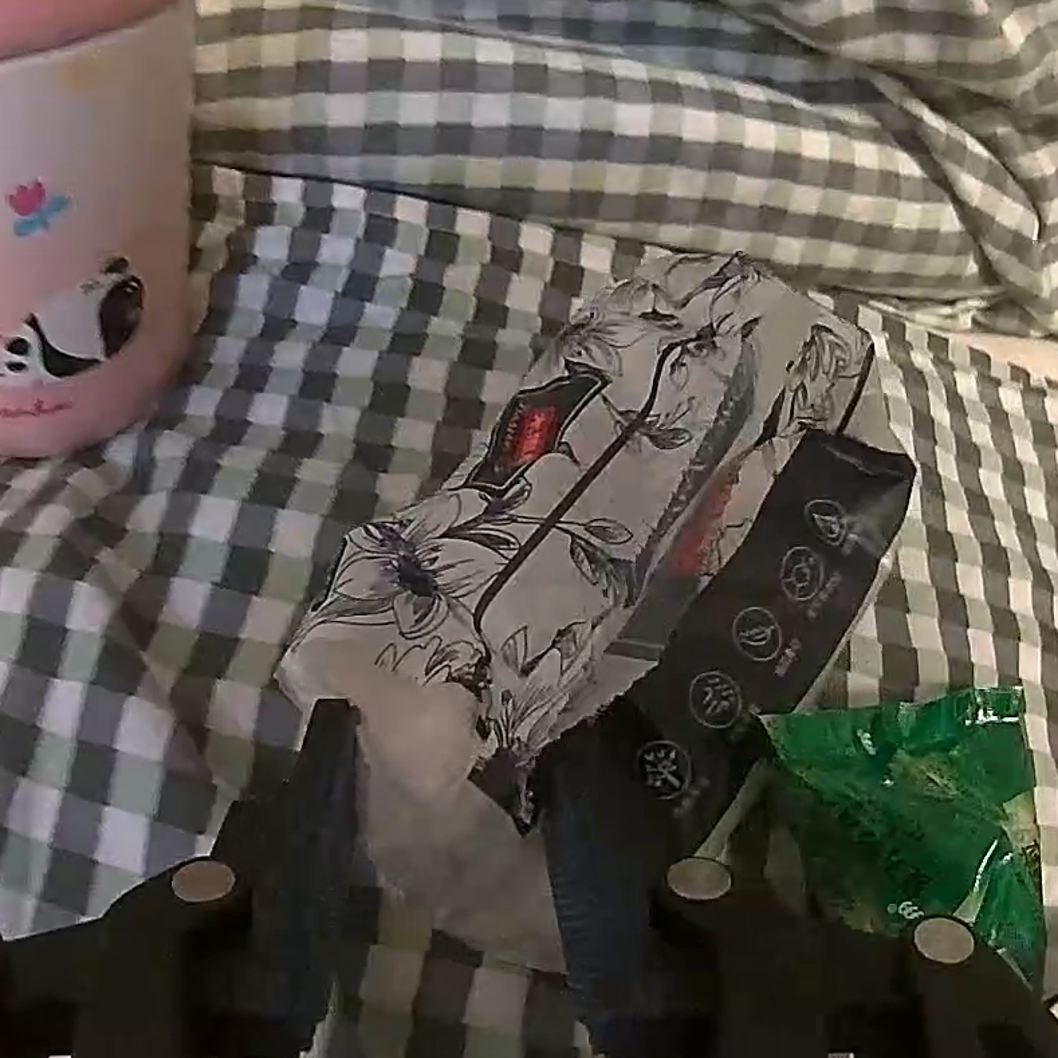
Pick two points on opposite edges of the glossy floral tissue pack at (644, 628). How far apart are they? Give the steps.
Actual size: about 6.7 cm
Endpoints: (473, 454), (746, 732)
Apparent size = sqrt((746 - 473)^2 + (732 - 454)^2) = 390 px
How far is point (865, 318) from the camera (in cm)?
23.7
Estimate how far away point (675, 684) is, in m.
0.130
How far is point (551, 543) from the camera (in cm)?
12.3
